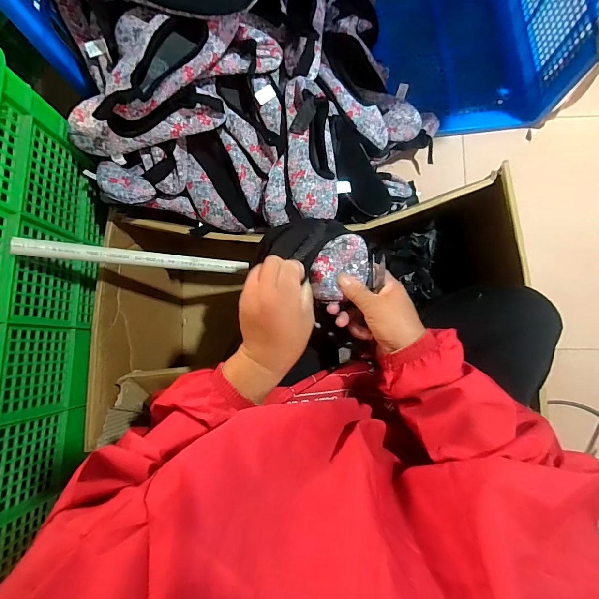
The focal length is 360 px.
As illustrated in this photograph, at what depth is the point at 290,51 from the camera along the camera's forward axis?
2.203ft

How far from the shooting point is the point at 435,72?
96.1cm

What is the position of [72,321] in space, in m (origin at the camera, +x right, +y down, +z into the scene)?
(-0.404, 0.038, 0.638)

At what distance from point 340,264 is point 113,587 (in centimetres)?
33.7

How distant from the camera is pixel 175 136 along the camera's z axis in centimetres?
58.8

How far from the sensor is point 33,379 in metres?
0.559

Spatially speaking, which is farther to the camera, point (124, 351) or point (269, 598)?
point (124, 351)

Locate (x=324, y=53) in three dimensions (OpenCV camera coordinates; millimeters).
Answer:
(50, -491, 716)

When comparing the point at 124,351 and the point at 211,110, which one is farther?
the point at 124,351

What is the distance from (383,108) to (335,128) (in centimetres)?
22.2

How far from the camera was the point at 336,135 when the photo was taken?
0.665 metres

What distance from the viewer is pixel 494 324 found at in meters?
0.527

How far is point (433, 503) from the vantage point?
32.7cm

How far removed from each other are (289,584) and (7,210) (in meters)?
0.584

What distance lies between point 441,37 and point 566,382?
1169mm

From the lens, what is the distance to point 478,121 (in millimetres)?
942

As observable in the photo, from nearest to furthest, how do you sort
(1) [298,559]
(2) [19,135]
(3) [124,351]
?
(1) [298,559], (2) [19,135], (3) [124,351]

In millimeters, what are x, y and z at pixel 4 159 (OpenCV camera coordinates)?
(-418, -198, 507)

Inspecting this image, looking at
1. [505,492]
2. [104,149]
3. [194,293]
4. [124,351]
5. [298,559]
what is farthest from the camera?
[194,293]

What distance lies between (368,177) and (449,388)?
478 millimetres

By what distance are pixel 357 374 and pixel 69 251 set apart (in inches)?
17.99

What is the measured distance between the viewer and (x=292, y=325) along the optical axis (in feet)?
1.240

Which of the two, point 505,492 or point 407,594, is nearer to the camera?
point 407,594
